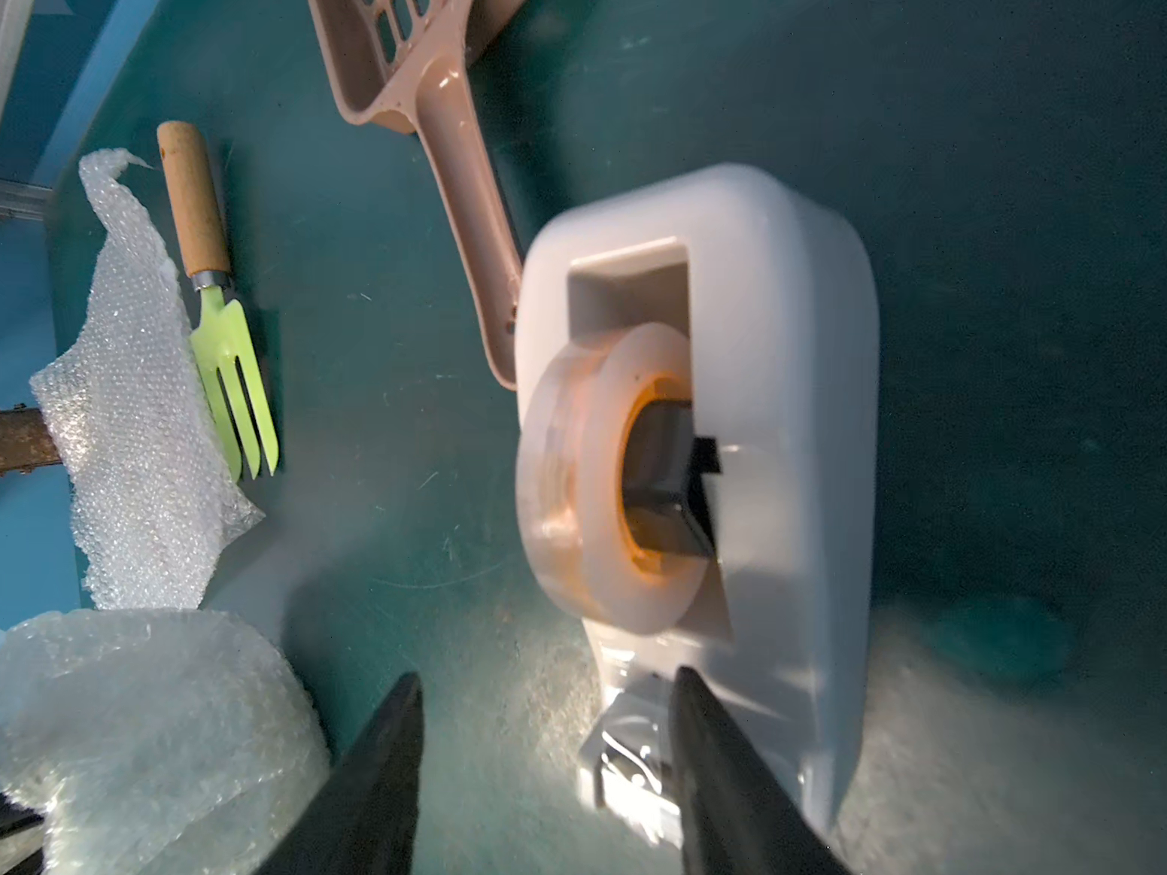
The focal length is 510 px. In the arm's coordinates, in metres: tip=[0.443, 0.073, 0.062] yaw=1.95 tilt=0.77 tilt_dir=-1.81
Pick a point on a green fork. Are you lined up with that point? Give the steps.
Green fork: pixel (221, 342)
Where the gripper would land if lowered straight down: (589, 679)
Error right in the image ≈ -0.261 m
Error up in the image ≈ 0.087 m
Image right, in the arm's axes = (cos(yaw), sin(yaw)) = (cos(1.95), sin(1.95)) = (-0.370, 0.929)
Image up, in the arm's axes = (-sin(yaw), cos(yaw)) = (-0.929, -0.370)
Move = error right * image right + error up * image up = -0.261 * (-0.370, 0.929) + 0.087 * (-0.929, -0.370) = (0.016, -0.275) m
Goal = tip + move = (0.443, 0.073) + (0.016, -0.275) = (0.459, -0.202) m
Length of the move = sqrt(0.016^2 + (-0.275)^2) = 0.275 m
Lined up (within 0.02 m)? 0.275 >= 0.02, so no
